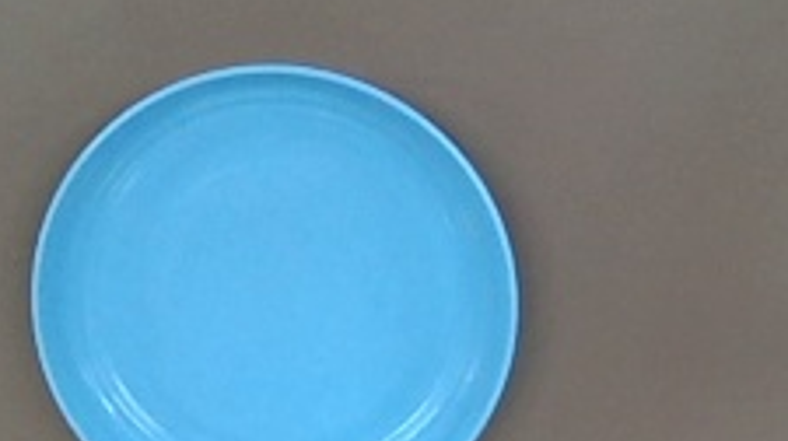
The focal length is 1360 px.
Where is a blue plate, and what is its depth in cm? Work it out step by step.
Location: (274, 285)
Edges: (33, 302), (516, 302)
Size in pixels = 516 - 33 = 483 px
Physical size ~ 20.0 cm
Depth = focal length * physical size / size in pixels = 1360 * 20.0 / 483 = 56.3 cm
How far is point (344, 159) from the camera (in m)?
0.555
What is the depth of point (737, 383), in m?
0.590
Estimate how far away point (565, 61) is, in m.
0.555
